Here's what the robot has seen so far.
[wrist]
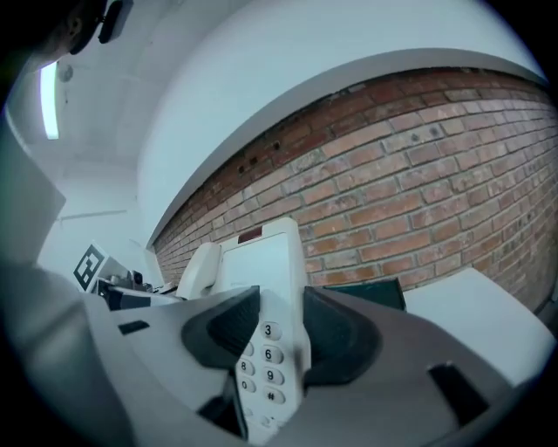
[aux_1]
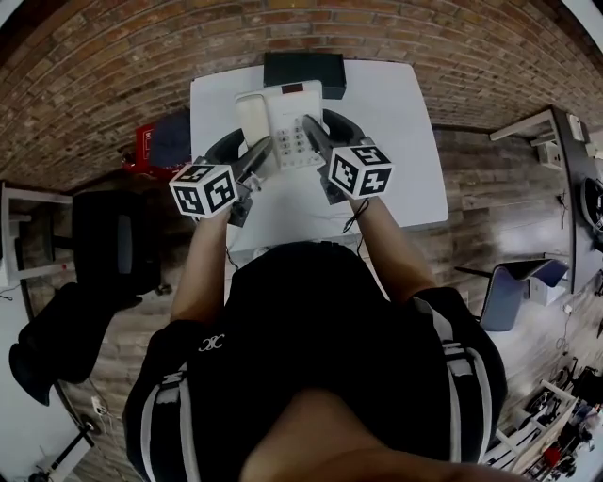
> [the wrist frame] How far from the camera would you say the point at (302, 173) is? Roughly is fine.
446 mm.
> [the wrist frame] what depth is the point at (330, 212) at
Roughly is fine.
417 mm.
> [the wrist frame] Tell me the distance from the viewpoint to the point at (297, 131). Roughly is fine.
432 mm.
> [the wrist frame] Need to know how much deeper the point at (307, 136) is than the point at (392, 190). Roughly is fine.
99 mm.
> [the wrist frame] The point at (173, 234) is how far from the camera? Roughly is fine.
1079 mm.
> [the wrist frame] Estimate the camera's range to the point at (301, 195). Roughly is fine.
459 mm.
